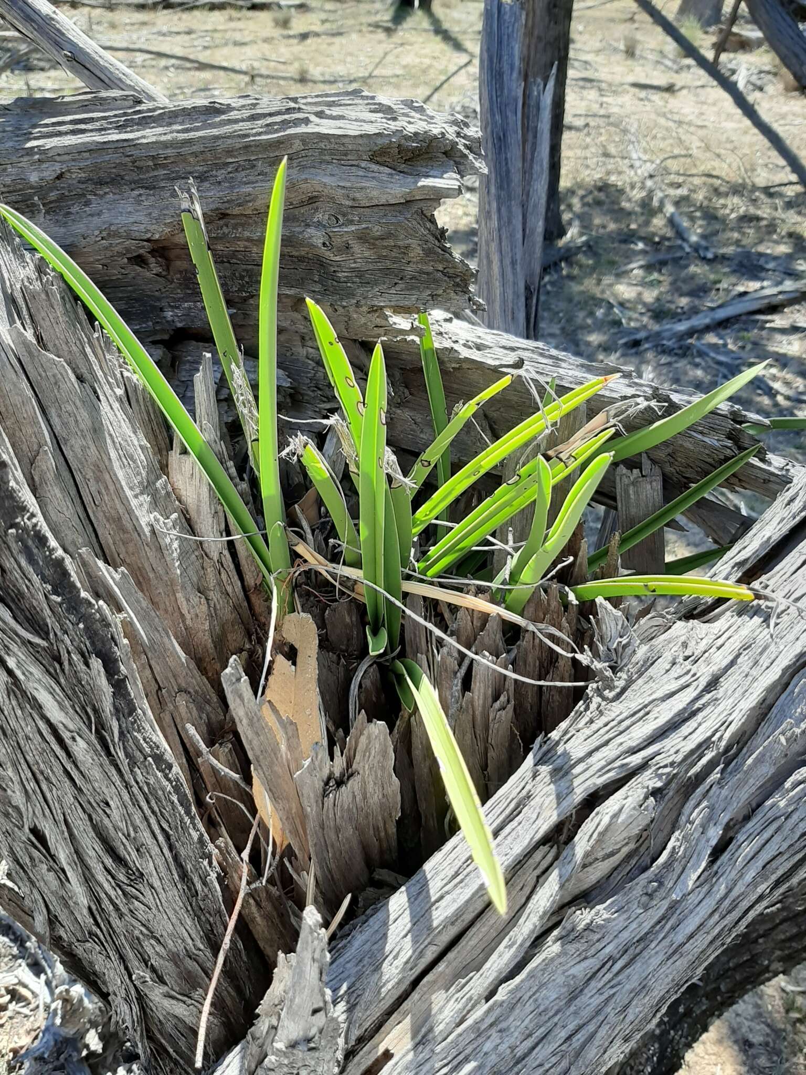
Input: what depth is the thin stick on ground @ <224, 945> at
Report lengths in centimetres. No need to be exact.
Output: 72cm
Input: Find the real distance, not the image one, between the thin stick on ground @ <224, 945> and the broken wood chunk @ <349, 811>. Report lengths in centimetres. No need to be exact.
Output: 12cm
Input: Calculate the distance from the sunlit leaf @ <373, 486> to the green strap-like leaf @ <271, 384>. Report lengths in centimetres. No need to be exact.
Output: 10cm
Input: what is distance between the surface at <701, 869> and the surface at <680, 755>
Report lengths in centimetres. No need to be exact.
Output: 8cm
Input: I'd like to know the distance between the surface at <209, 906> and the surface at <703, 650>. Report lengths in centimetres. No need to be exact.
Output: 39cm
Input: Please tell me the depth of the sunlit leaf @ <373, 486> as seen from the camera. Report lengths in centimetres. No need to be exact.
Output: 78cm
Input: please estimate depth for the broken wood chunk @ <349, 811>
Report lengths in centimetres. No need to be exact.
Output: 78cm
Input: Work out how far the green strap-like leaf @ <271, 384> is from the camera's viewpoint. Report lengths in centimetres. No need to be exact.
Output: 78cm
